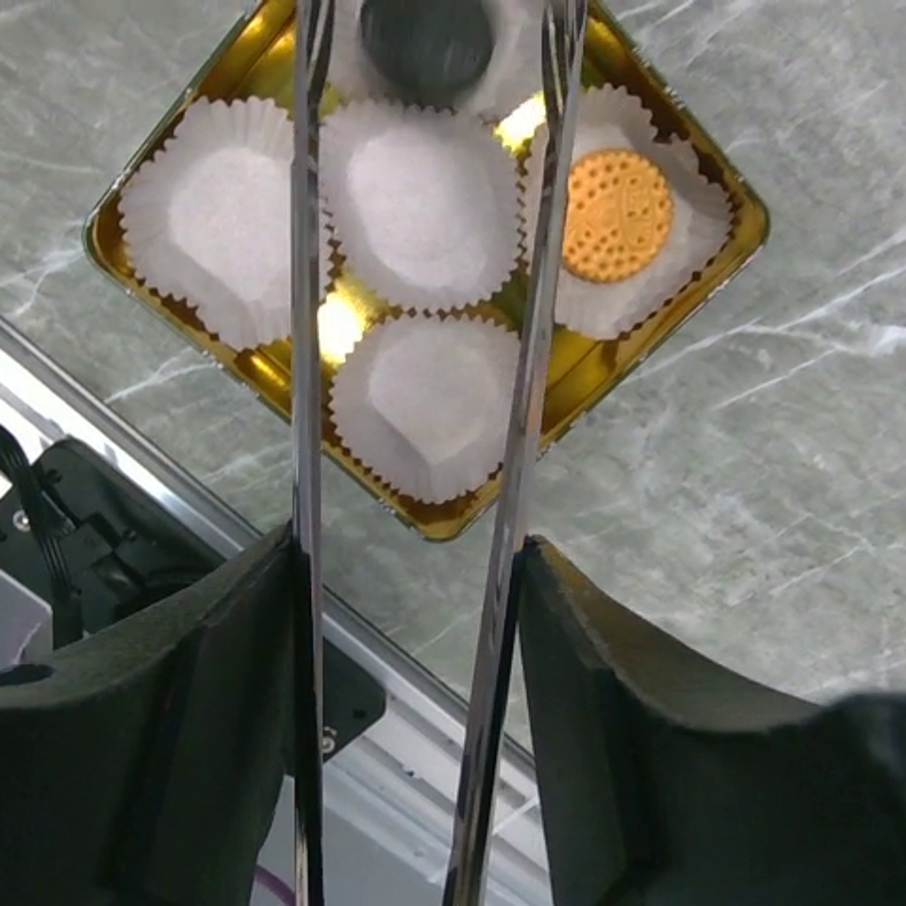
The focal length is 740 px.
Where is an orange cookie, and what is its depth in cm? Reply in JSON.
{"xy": [621, 206], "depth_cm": 27.8}
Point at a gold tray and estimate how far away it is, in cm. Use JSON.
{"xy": [251, 61], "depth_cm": 24.4}
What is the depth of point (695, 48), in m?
0.275
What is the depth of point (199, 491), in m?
0.331
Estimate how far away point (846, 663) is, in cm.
38.3
